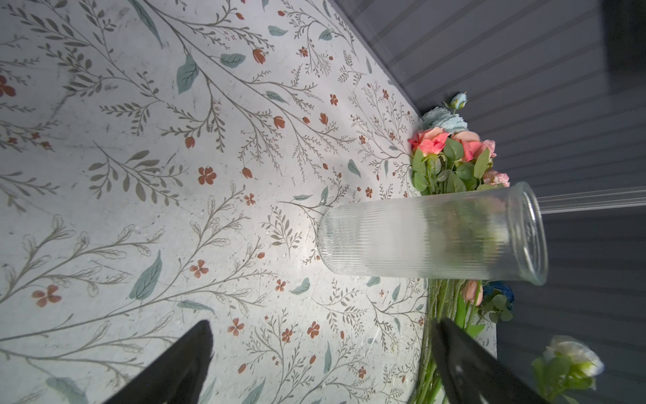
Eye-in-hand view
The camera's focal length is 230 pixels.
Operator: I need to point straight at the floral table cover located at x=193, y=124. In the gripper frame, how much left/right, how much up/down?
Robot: left: 118 mm / up: 54 mm
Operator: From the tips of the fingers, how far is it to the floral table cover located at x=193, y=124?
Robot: 206 mm
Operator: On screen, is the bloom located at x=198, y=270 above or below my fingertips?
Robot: above
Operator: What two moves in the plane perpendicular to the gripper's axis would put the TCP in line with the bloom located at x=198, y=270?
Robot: left: 108 mm / down: 51 mm
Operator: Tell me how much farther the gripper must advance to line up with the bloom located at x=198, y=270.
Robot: 93 mm
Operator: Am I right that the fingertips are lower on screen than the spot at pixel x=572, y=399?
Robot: no
